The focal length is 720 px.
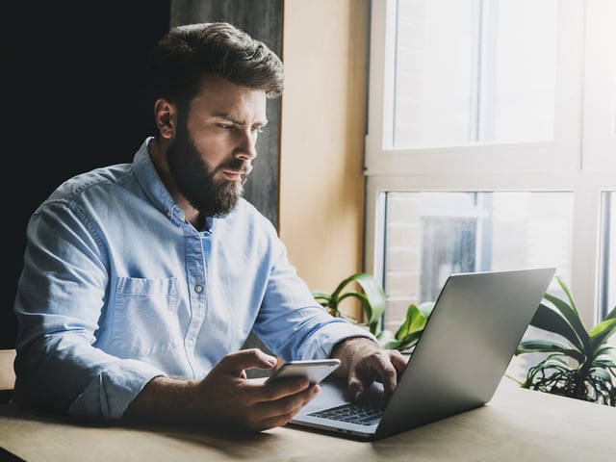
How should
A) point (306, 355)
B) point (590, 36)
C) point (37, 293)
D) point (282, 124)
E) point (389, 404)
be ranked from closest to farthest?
point (389, 404) < point (37, 293) < point (306, 355) < point (590, 36) < point (282, 124)

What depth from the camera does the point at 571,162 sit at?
2129 mm

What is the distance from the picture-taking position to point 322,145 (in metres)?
2.70

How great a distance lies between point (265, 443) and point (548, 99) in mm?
1605

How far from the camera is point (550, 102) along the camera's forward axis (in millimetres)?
2246

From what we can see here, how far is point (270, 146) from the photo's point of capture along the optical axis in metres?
2.57

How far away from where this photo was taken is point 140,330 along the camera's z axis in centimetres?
151

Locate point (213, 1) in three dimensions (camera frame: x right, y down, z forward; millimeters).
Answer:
(-316, -764, 2404)

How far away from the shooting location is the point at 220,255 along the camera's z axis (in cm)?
171

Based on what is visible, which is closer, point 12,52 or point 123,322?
point 123,322

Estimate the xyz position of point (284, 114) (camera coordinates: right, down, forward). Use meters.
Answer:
(-0.08, -0.42, 2.59)

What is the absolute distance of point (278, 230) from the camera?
2580mm

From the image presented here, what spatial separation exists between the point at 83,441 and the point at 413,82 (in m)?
2.04

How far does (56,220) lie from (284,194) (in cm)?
126

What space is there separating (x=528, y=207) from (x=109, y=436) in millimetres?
1633

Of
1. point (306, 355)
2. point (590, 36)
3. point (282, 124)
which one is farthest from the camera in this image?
point (282, 124)

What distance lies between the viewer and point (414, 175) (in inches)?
104

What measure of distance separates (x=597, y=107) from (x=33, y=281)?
62.2 inches

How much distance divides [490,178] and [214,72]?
111 centimetres

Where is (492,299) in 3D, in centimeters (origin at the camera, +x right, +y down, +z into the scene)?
(30, 11, 117)

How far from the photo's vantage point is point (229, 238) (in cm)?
175

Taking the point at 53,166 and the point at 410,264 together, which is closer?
the point at 53,166
